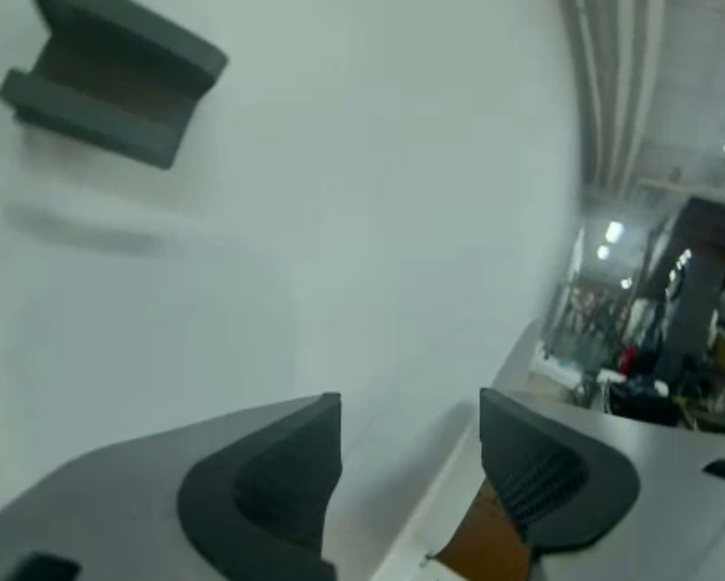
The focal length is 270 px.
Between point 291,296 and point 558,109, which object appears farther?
point 558,109

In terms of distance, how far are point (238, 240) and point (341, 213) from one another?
15.5 cm

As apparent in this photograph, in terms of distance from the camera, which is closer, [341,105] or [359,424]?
[341,105]

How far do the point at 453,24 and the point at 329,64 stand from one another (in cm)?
33.7

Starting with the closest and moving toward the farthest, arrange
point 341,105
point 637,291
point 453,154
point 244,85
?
point 244,85, point 341,105, point 453,154, point 637,291

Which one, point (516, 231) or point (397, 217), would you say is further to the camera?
point (516, 231)

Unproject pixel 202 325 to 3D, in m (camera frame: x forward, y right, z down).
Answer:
(0.316, -0.193, 0.045)

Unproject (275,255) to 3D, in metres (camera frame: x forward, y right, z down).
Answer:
(0.353, -0.115, -0.044)

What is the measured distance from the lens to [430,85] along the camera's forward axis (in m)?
0.409

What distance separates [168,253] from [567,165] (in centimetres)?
216.0

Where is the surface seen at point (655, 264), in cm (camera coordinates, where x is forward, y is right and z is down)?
(263.1, 426.7, -26.8)

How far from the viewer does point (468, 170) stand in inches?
23.52

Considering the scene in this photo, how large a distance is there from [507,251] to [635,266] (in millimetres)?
4236

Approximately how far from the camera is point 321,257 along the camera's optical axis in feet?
1.330

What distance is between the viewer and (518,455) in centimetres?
6.6

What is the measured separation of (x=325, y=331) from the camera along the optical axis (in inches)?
18.14

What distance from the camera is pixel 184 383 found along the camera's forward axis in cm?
32.0

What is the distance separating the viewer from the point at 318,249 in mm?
395

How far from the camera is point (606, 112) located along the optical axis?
4.280 feet

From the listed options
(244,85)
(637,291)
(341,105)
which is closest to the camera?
(244,85)

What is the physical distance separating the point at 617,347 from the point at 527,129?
3573 millimetres

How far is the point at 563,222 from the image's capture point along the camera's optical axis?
1.874 meters

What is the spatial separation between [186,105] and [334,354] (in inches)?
16.53
